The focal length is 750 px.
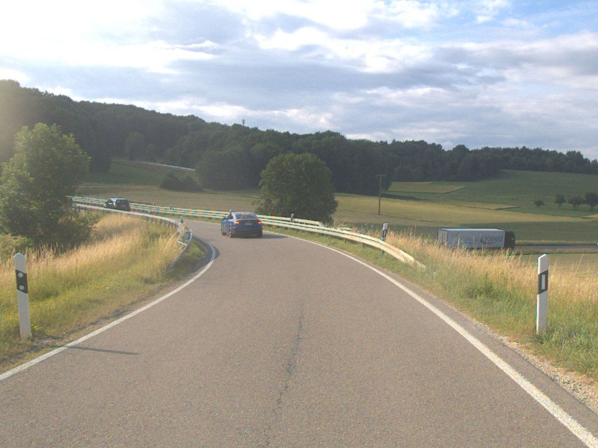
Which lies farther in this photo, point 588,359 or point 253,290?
point 253,290

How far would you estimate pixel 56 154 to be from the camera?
45.2 m

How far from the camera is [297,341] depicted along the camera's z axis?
9.21m

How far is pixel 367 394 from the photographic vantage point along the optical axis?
254 inches

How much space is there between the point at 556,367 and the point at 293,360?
276 centimetres

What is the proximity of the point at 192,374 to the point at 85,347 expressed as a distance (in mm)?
2379

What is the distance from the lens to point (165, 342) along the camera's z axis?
31.0 feet

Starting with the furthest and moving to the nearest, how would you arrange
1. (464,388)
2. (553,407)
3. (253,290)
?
(253,290) → (464,388) → (553,407)

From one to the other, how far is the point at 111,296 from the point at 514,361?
863 centimetres

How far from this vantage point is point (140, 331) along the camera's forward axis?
1045 centimetres

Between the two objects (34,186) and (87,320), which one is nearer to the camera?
(87,320)

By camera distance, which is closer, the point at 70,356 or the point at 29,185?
the point at 70,356

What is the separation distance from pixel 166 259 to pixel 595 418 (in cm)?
1565

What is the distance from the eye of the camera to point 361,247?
1114 inches

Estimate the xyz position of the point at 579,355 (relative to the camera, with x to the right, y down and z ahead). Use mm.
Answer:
(2920, 1307, 7638)

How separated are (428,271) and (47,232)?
110 feet

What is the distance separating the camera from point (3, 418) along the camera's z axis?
19.6 ft

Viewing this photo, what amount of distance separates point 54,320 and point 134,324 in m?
1.12

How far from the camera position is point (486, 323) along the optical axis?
1051 centimetres

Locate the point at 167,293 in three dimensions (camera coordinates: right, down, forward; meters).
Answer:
(-2.71, 1.38, 15.76)

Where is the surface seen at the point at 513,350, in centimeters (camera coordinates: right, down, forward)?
(246, 138, 844)

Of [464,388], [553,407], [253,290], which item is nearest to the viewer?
[553,407]

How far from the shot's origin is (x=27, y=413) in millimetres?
6155
